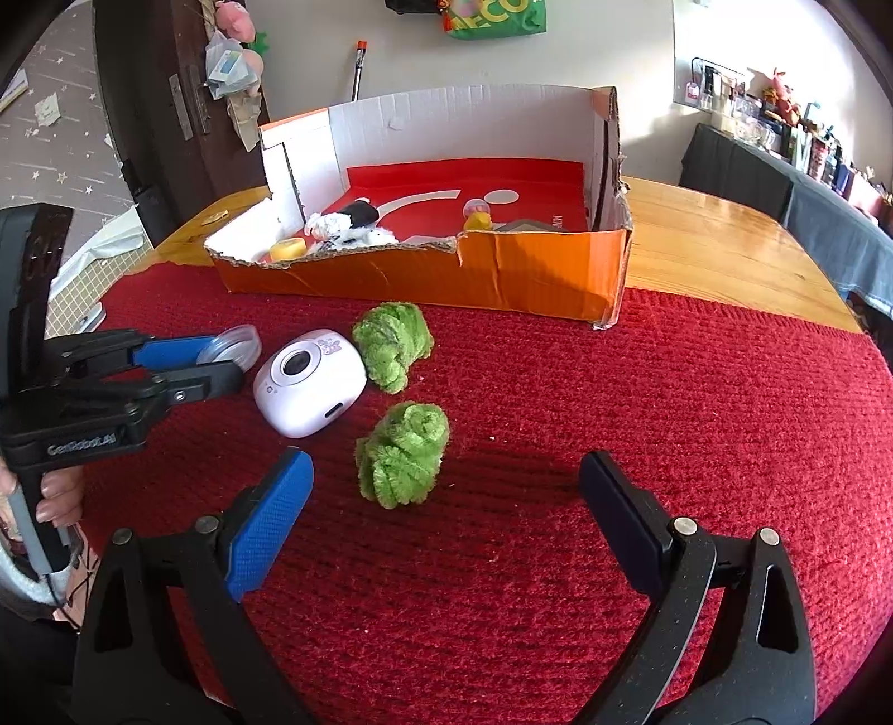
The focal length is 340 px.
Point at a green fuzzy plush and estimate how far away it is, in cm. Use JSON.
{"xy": [398, 462], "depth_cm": 11.5}
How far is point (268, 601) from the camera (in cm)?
9.6
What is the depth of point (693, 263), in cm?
20.7
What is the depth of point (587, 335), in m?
0.168
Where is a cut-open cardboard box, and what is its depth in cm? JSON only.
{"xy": [556, 272], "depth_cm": 15.1}
